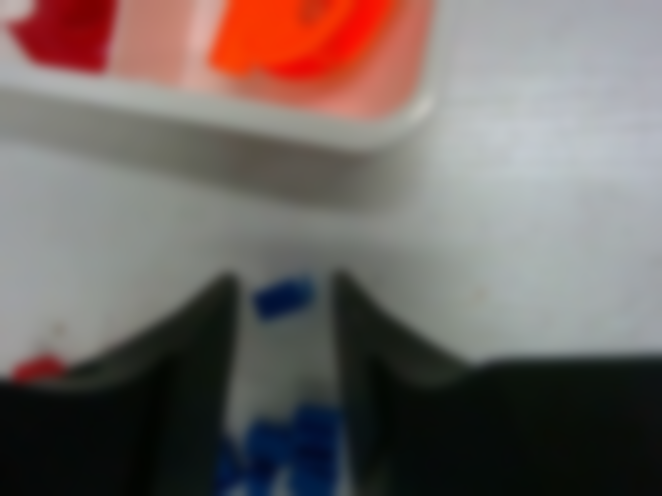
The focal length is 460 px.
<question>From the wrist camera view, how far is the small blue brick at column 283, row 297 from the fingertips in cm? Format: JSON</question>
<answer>{"result_cm": 0.7}</answer>
